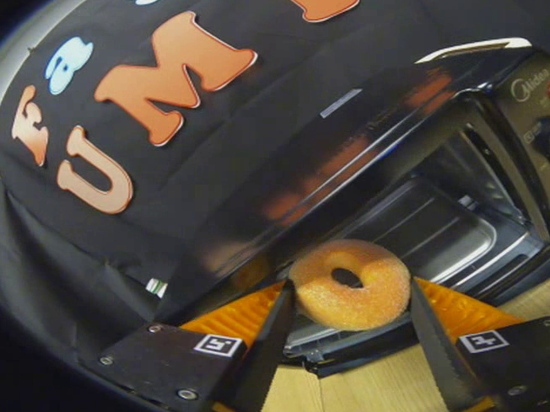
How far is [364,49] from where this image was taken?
587 millimetres

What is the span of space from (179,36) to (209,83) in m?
0.198

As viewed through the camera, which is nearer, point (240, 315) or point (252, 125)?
point (240, 315)

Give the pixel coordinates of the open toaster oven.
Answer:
(478,152)

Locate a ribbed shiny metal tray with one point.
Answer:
[428,228]

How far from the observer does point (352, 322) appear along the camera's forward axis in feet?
0.398

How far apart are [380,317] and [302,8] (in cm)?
77.4

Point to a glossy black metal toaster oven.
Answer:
(394, 127)

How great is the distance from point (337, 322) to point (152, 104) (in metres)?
0.794

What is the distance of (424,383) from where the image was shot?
15.6 cm

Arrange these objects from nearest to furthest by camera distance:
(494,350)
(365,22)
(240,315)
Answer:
(494,350), (240,315), (365,22)

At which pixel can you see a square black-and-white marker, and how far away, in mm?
(218,345), 80 mm

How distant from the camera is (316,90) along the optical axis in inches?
26.00

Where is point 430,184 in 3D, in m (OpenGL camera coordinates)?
(0.143, 0.023, -0.226)

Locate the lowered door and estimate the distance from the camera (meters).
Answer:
(343,350), 0.212 meters

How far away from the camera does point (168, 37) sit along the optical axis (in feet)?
1.930

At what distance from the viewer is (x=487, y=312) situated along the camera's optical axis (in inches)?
3.12

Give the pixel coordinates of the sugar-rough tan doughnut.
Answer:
(350, 284)

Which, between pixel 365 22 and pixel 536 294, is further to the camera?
pixel 365 22

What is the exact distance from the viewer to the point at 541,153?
0.078 metres

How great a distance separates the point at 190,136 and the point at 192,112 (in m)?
0.079

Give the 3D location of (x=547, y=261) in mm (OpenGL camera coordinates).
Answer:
(196, -55, -126)

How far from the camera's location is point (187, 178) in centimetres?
80.8
